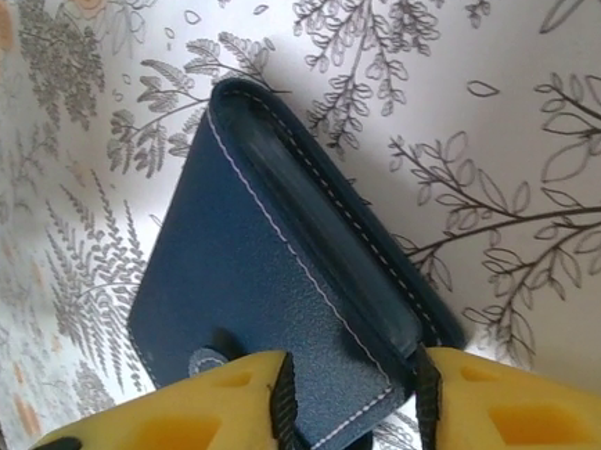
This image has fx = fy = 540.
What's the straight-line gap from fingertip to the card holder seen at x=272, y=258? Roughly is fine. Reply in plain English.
The card holder seen at x=272, y=258 sits 3 cm from the gripper's fingertips.
